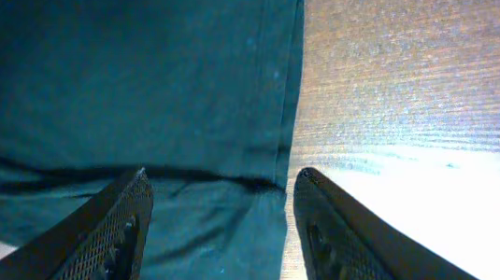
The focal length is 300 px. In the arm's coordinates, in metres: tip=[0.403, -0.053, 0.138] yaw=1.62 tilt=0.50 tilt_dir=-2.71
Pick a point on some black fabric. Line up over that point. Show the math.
Black fabric: at (100, 76)
Going straight down, the gripper lands at: (260, 162)
Gap right in the picture ≈ -0.137 m
Gap up in the picture ≈ 0.072 m
Picture right, in the arm's axes = (cos(yaw), sin(yaw)) = (cos(1.62), sin(1.62)) = (-0.049, 0.999)
Picture up, in the arm's axes = (-sin(yaw), cos(yaw)) = (-0.999, -0.049)
Move = gap right · picture right + gap up · picture up = -0.137 · (-0.049, 0.999) + 0.072 · (-0.999, -0.049) = (-0.065, -0.140) m
Target = tip + move = (0.403, -0.053) + (-0.065, -0.140) = (0.338, -0.193) m
Length of the move = √((-0.065)² + (-0.140)²) = 0.154 m
Lined up already (within 0.02 m)? 0.154 ≥ 0.02, so no
